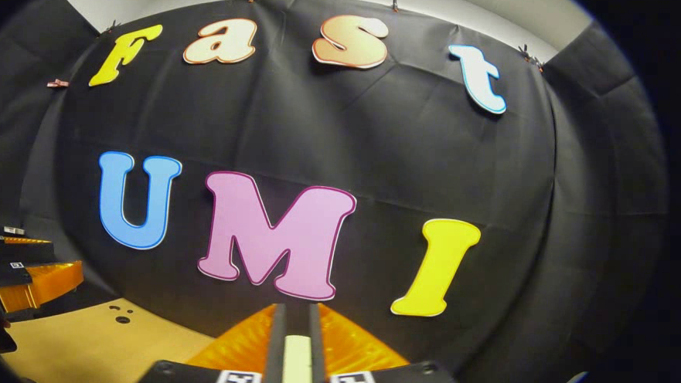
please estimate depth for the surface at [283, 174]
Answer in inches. 20.9
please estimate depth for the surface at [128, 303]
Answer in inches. 22.8
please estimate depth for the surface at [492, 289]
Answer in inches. 21.6
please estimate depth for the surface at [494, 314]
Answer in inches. 21.7
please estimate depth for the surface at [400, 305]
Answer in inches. 21.2
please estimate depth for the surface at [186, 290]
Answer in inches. 21.3
